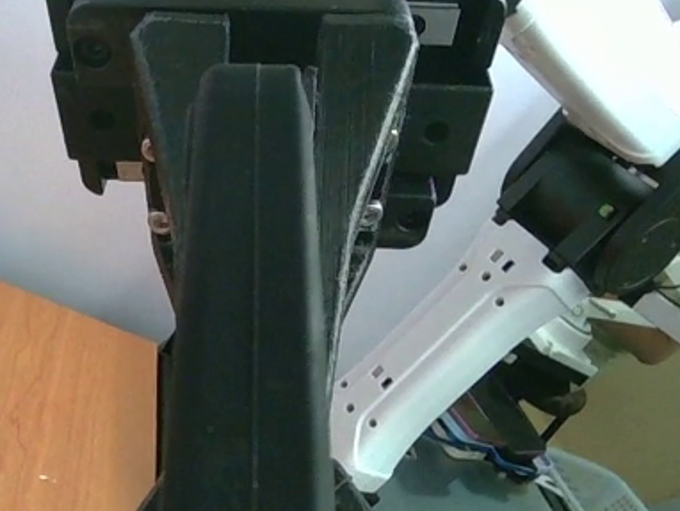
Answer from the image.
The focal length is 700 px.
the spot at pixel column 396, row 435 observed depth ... 46.3 centimetres.
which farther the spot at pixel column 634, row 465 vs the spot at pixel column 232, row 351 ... The spot at pixel column 634, row 465.
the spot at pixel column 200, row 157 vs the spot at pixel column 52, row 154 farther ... The spot at pixel column 52, row 154.
